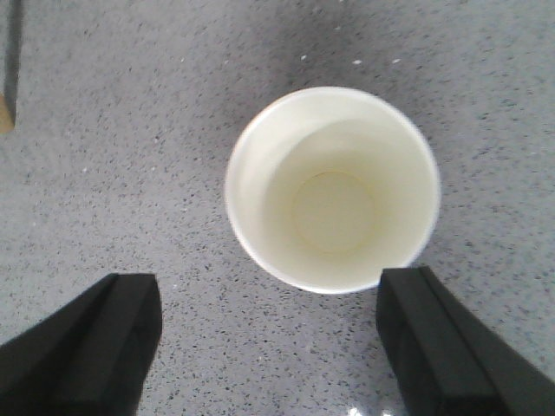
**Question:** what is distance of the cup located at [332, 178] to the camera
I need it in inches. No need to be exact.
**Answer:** 11 in.

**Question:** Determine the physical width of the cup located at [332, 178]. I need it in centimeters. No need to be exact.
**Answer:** 9 cm.

